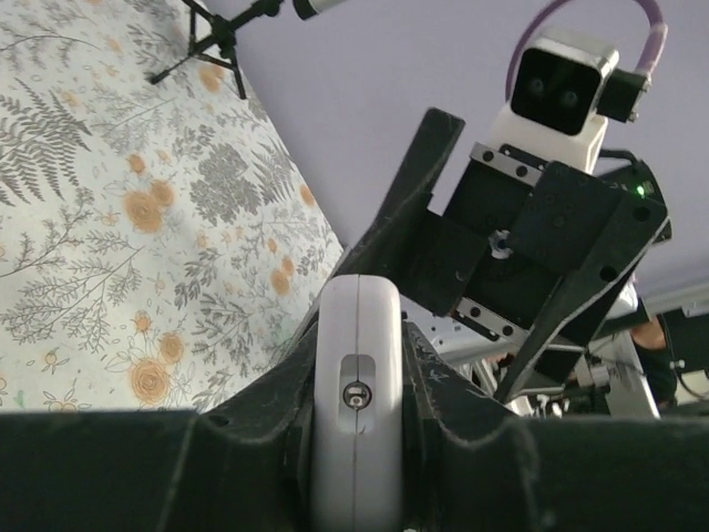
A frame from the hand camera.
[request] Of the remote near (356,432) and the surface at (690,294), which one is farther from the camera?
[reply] The surface at (690,294).
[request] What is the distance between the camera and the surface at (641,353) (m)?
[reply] 0.971 meters.
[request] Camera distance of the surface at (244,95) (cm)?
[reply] 73.6 centimeters.
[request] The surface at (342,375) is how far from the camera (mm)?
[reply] 87 millimeters.
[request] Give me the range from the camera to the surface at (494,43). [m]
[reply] 0.699 meters.
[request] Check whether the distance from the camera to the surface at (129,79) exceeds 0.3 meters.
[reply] Yes.
